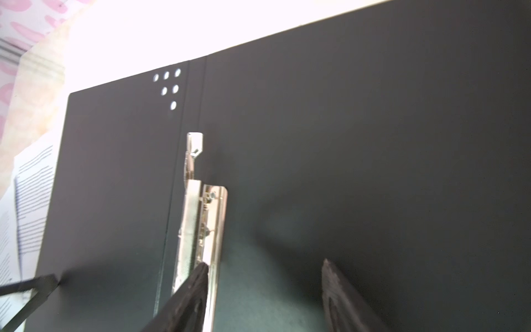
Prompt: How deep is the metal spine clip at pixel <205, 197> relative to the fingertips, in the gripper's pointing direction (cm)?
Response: The metal spine clip at pixel <205, 197>: 4.5 centimetres.

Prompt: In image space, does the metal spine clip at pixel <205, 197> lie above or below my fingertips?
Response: In the image, the metal spine clip at pixel <205, 197> is above the fingertips.

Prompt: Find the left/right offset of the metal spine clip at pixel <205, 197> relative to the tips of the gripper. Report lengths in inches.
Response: 1.5 inches left to line up with the metal spine clip at pixel <205, 197>.

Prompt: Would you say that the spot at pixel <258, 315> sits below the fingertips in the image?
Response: Yes.

